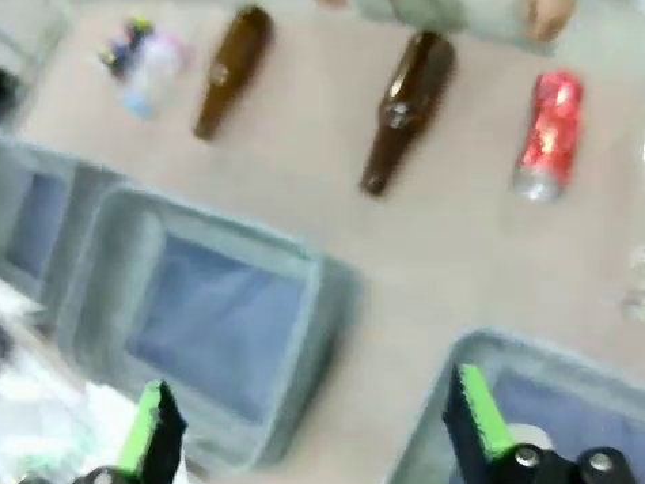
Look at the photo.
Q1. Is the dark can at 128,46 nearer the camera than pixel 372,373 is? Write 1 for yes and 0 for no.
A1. 0

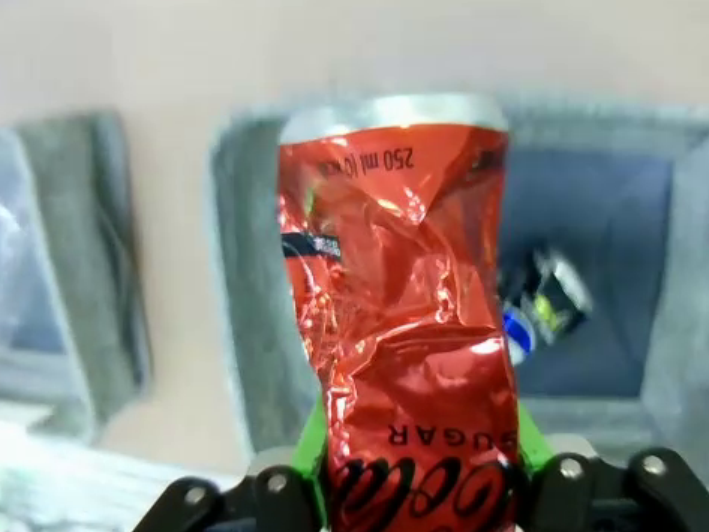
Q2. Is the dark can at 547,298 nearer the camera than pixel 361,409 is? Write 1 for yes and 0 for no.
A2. 0

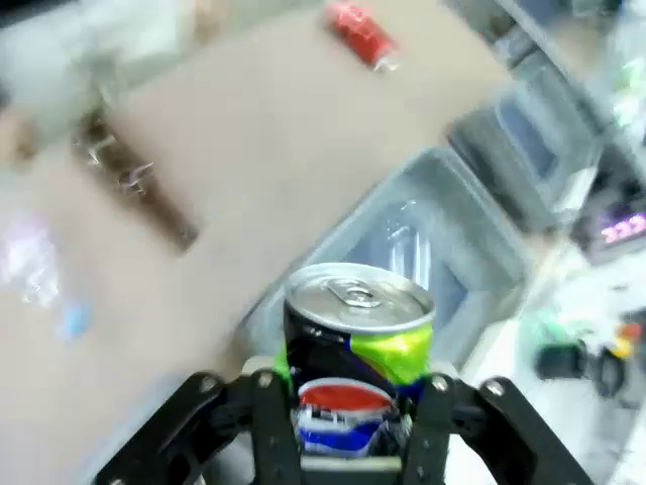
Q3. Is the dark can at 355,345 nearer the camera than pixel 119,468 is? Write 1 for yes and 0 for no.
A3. 0

